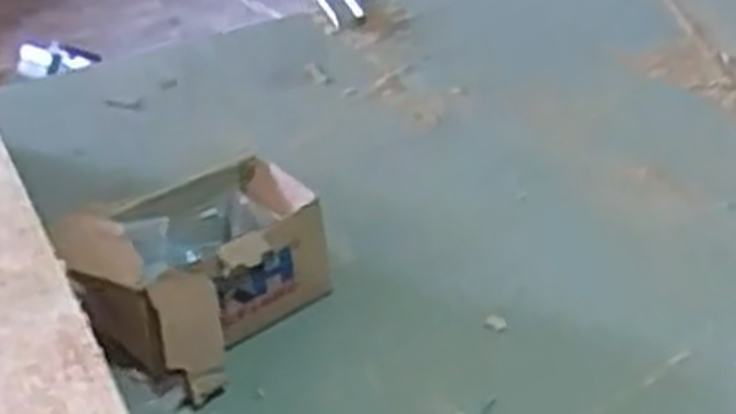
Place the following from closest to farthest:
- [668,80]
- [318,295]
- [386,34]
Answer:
[318,295] < [668,80] < [386,34]

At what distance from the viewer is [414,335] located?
947mm

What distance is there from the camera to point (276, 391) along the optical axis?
91.0 cm

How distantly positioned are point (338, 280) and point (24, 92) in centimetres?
56.9

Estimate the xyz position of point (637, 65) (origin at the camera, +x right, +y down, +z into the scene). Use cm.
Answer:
(29.5, -15.5, 131.1)

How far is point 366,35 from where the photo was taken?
1480 mm

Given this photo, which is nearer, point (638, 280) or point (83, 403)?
point (83, 403)

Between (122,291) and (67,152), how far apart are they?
516 mm

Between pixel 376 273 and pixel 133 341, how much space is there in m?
0.21

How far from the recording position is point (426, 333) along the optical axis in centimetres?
94.8

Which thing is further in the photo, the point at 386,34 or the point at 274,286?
the point at 386,34

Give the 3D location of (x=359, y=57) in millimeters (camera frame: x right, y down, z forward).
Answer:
(-9, -172, 1398)

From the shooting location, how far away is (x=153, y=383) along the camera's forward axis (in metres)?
0.92

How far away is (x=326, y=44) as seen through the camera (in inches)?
56.93

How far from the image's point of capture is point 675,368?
2.858 ft

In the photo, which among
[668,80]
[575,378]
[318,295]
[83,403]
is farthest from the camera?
[668,80]

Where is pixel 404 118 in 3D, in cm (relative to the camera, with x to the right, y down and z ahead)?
(3.9, -9.4, 129.0)

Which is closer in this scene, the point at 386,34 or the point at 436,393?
the point at 436,393

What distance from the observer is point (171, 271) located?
0.90 metres

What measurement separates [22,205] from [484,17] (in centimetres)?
67.1

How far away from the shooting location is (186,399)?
90.2 centimetres

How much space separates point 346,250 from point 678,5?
0.62 metres

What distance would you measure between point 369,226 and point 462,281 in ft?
0.37
